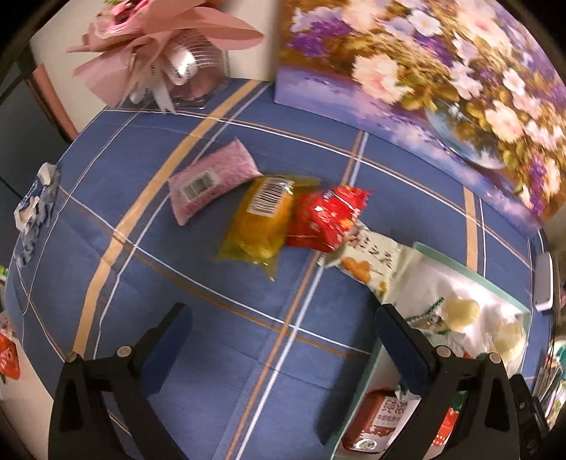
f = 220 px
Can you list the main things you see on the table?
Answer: Snack packets, a filled tray, a floral picture, a wrapped bouquet
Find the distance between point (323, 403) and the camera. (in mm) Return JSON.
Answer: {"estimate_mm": 154}
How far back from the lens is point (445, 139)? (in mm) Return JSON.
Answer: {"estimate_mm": 220}
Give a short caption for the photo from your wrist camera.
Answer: Gripper above snack packets on a blue tablecloth
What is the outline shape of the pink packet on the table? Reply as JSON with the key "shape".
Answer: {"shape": "rectangular"}
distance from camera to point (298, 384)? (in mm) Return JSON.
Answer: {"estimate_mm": 161}
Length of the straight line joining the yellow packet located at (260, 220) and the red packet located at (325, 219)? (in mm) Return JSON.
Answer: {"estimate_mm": 53}
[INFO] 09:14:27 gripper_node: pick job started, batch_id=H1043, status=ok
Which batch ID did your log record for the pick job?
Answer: H1043
